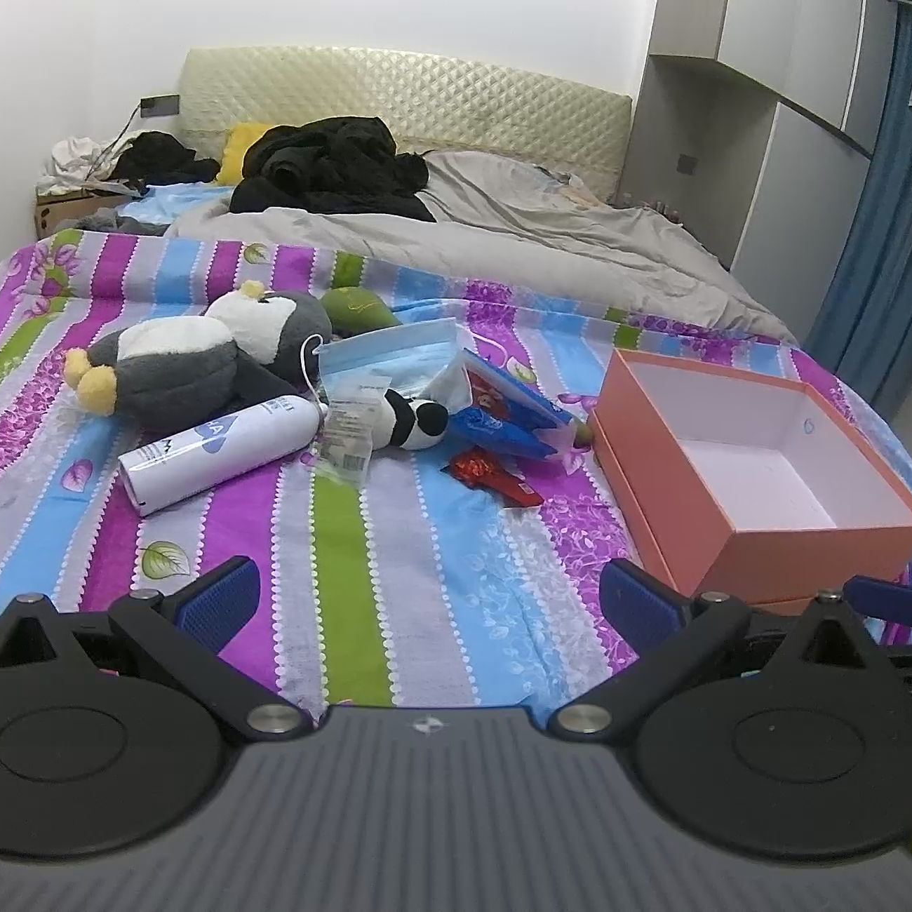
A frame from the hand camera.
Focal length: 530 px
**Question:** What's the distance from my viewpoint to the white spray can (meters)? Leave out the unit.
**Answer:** 0.433

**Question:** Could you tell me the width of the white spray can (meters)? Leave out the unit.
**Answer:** 0.057

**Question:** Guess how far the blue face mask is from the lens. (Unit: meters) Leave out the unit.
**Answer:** 0.632

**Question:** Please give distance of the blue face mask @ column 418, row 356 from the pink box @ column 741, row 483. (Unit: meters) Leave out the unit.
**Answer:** 0.449

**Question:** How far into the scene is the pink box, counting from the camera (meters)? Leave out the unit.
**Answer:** 0.595

